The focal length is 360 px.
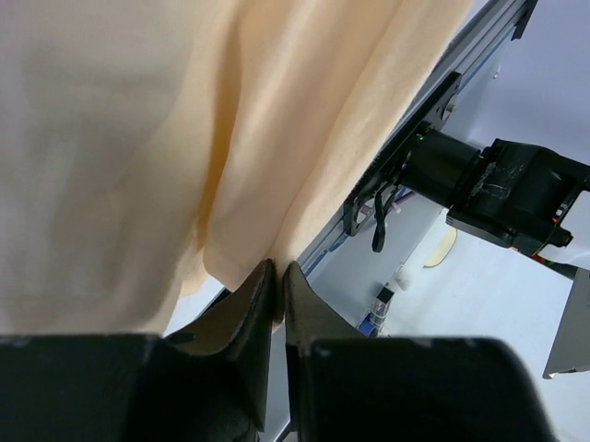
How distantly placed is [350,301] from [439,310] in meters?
1.938

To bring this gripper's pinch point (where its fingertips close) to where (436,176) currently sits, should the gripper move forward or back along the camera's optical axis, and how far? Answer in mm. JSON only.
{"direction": "forward", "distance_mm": 178}

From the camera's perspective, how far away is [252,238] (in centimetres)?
15.5

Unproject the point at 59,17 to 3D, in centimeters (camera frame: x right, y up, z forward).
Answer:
(-5.3, 4.6, 8.1)

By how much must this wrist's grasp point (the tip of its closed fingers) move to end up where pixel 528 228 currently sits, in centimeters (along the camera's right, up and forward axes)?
(18.7, 1.2, 12.7)

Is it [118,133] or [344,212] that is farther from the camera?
[344,212]

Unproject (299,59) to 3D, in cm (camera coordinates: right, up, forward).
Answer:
(0.2, 5.9, 13.1)

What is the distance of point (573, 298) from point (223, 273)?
893 millimetres

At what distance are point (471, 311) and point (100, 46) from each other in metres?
2.542

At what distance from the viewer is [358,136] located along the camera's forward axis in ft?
0.457

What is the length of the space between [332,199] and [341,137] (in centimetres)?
2.5

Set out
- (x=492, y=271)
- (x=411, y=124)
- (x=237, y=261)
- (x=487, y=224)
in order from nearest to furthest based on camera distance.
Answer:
(x=237, y=261)
(x=487, y=224)
(x=411, y=124)
(x=492, y=271)

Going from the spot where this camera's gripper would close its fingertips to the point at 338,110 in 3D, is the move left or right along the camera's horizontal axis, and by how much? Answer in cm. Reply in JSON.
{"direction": "right", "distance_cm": 2.3}

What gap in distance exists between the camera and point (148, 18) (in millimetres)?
93

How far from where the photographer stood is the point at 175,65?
10.8 cm

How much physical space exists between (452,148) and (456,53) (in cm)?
10.0

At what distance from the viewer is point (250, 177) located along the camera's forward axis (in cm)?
14.7

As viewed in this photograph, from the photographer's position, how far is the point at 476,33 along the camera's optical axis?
365 millimetres

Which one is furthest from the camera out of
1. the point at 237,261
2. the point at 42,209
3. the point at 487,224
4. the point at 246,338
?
the point at 487,224

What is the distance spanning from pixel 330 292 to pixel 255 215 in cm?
29.8

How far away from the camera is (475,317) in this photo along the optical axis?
224.4 centimetres

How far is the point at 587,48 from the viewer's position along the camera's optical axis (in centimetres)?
45.5

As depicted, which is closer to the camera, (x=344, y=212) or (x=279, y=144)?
(x=279, y=144)

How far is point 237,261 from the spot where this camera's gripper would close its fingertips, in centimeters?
2.2

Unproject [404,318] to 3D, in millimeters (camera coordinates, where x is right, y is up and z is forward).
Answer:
(692, -597, 2237)

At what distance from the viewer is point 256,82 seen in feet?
0.429

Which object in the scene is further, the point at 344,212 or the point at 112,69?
the point at 344,212
